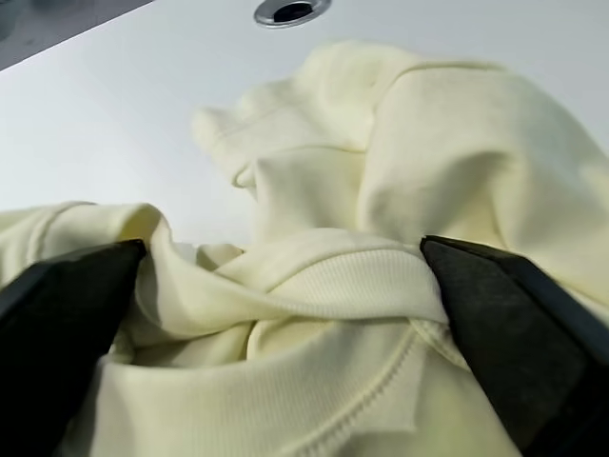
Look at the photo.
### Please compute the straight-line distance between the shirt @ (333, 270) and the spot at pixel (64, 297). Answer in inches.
Around 2.4 in.

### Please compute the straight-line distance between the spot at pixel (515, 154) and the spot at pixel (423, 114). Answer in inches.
Around 1.2 in.

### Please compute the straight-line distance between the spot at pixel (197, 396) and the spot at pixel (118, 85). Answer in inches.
Around 10.1 in.

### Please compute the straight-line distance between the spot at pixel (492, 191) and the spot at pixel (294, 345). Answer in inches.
Around 3.0 in.

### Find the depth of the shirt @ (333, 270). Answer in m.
It's about 0.072 m away.

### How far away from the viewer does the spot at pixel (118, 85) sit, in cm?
It's roughly 22.4 cm from the lens.

